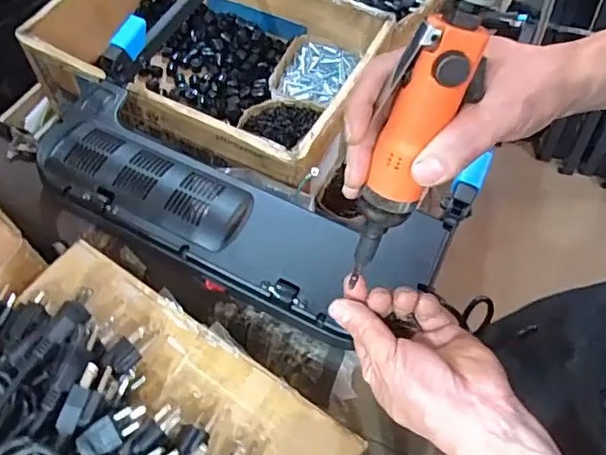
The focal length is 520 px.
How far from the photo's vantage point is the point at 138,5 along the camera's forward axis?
102.3 centimetres

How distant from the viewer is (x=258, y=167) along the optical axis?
71.7 centimetres

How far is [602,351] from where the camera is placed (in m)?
0.46

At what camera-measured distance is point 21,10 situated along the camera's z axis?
1.49 meters

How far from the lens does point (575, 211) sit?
167.6 cm

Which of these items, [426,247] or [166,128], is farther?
[166,128]

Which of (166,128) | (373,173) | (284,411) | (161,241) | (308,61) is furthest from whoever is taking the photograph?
(308,61)

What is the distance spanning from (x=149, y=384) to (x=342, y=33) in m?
0.68

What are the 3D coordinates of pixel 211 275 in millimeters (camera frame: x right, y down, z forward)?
(-98, 50, 549)

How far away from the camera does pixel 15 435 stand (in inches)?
14.74

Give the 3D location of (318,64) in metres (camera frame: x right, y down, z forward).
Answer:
(0.027, -0.289, 0.919)

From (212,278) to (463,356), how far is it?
26.3cm

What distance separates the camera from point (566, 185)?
1665 mm

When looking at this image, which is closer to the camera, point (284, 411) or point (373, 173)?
point (373, 173)

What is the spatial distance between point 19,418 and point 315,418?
23.5 centimetres

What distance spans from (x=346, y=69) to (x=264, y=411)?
2.055ft

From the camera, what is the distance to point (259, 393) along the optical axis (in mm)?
461

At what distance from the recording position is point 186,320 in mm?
484

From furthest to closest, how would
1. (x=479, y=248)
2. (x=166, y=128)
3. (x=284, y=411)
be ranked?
(x=479, y=248) → (x=166, y=128) → (x=284, y=411)

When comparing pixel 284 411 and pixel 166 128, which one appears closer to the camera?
pixel 284 411

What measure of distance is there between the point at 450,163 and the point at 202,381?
0.944 feet

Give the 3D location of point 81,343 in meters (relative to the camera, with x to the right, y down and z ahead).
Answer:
(-0.178, 0.094, 0.412)

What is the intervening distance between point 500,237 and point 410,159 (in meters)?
1.40
